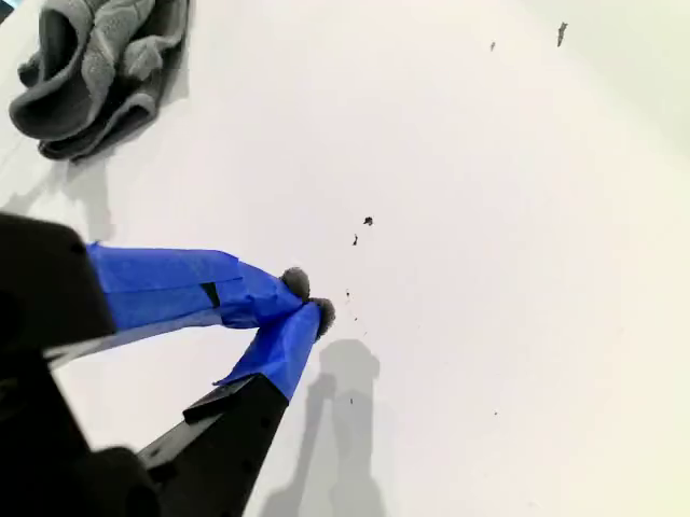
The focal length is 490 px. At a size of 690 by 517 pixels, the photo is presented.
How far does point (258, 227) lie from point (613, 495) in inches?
6.07

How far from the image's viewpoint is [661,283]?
0.119 metres

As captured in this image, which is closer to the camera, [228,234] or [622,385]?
[622,385]

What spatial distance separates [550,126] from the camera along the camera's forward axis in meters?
0.150

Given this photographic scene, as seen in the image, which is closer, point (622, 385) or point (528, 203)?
point (622, 385)

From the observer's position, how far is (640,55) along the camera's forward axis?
142 mm

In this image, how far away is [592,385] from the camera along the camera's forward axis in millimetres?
119

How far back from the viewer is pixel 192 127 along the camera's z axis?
268 mm

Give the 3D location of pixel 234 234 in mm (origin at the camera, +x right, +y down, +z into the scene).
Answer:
(-51, -10, 215)

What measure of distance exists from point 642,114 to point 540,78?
3.5cm

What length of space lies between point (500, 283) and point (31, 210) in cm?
34.6

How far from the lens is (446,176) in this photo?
0.539ft

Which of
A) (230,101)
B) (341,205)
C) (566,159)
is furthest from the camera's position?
(230,101)

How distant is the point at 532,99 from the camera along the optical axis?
6.18 inches

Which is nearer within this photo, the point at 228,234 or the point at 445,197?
the point at 445,197

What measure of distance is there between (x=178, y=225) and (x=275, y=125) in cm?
6.9

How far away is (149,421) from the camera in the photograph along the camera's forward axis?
0.655ft

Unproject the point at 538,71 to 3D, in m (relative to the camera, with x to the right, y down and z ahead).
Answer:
(0.062, -0.061, 0.160)

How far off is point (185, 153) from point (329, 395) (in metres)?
0.167

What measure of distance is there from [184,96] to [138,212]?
7.5 centimetres

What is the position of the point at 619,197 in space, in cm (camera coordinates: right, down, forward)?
(7.3, -1.6, 13.1)

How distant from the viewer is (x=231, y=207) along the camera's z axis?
22.3 centimetres

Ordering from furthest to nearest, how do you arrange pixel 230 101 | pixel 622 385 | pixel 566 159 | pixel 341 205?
pixel 230 101
pixel 341 205
pixel 566 159
pixel 622 385
